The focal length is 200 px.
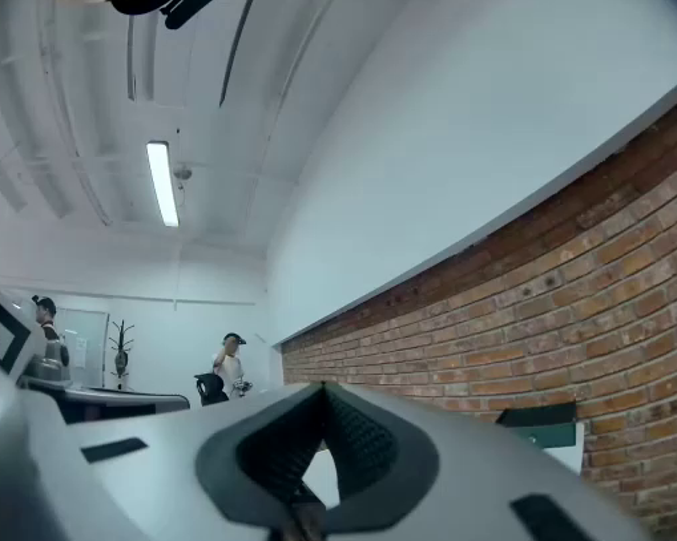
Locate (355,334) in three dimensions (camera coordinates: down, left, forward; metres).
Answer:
(0.439, -0.123, 1.343)

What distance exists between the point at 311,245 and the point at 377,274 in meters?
0.909

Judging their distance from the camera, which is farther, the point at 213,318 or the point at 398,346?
the point at 213,318

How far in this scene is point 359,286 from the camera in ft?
3.694

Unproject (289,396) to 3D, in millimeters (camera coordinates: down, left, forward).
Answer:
(60, 23, 83)

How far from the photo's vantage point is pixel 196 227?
9.236ft

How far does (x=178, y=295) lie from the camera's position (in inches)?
103.38

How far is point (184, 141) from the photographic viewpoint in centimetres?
161.0

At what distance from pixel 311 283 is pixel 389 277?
0.892 metres

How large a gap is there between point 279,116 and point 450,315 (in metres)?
2.152

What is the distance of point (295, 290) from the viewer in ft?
6.676

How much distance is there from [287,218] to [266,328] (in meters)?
1.814

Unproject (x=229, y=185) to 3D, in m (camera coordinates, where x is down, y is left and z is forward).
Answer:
(-1.115, 1.378, 2.280)

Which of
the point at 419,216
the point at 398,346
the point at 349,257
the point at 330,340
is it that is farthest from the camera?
the point at 330,340

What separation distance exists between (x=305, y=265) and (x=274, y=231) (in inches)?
63.19

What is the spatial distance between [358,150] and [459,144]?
2.458 ft

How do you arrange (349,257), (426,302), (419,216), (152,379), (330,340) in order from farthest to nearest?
(152,379)
(330,340)
(349,257)
(426,302)
(419,216)

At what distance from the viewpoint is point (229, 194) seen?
2.404 m

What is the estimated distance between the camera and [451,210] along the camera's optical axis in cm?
68.2

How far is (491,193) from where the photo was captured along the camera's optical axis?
21.86 inches

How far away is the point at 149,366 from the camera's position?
6.610ft

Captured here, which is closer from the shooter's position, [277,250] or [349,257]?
[349,257]

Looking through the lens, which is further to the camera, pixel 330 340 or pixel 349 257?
pixel 330 340
